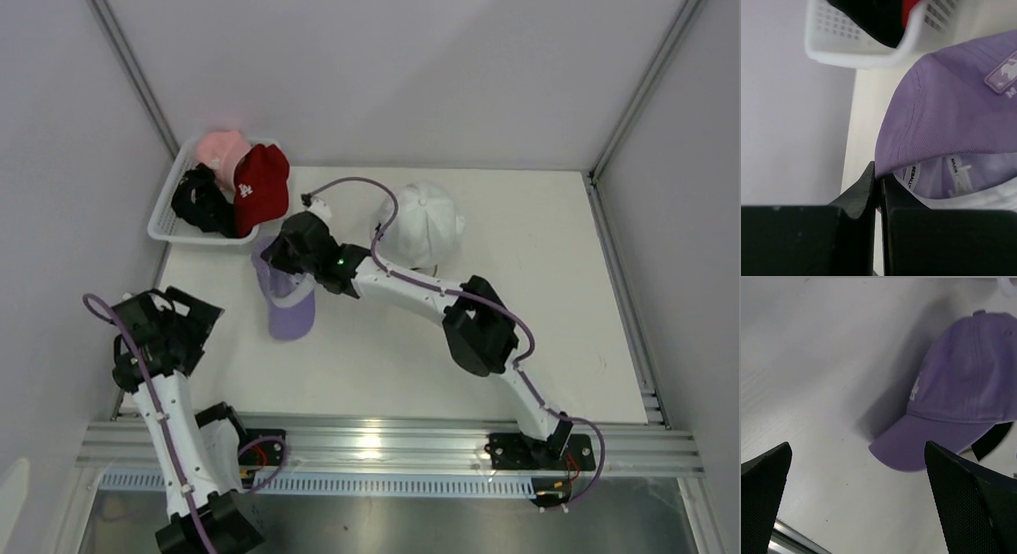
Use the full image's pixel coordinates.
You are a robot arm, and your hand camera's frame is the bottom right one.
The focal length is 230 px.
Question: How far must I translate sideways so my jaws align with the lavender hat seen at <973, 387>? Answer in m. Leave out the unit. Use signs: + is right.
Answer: 0.123

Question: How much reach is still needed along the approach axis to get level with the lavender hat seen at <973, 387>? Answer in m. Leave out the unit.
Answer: 0.095

